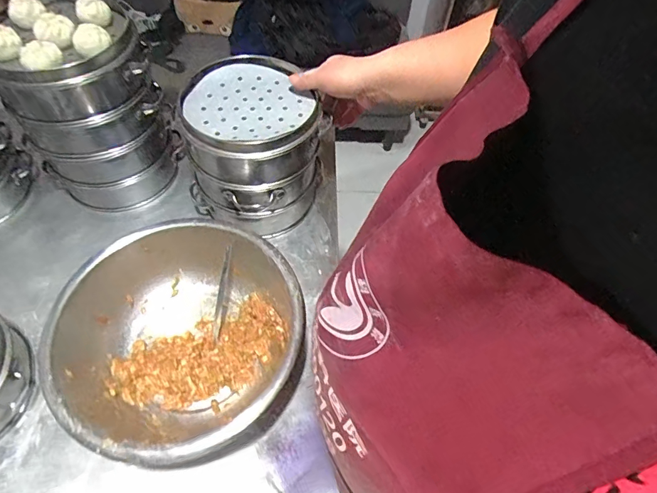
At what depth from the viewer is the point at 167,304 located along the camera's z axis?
0.622 m

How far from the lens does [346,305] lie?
255 mm

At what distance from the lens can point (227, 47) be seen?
2.211 m

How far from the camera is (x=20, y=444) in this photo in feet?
1.678

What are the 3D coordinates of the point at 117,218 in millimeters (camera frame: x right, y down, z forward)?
(-353, -47, 704)

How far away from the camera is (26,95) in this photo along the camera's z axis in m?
0.530

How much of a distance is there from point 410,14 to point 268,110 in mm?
1524

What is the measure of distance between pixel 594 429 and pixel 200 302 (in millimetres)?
569

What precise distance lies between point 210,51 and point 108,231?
1765 millimetres

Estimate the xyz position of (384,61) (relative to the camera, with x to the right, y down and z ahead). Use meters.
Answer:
(0.069, -0.228, 0.519)

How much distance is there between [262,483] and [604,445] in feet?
1.468

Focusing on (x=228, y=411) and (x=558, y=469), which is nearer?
(x=558, y=469)

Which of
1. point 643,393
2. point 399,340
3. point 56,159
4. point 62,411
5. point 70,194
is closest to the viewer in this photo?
point 643,393

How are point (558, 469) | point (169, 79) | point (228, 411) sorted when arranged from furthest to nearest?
point (169, 79), point (228, 411), point (558, 469)

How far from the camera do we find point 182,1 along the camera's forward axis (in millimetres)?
1908

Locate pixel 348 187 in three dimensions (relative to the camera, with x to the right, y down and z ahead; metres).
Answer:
(0.088, -0.262, 1.883)

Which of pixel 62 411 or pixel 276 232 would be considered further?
pixel 276 232

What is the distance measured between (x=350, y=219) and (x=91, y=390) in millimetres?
1434

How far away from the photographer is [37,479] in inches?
19.54

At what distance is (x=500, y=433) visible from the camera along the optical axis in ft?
0.598

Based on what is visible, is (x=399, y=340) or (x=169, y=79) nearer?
(x=399, y=340)

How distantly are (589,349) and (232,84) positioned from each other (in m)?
0.578

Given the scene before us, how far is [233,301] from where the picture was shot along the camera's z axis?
2.035 feet
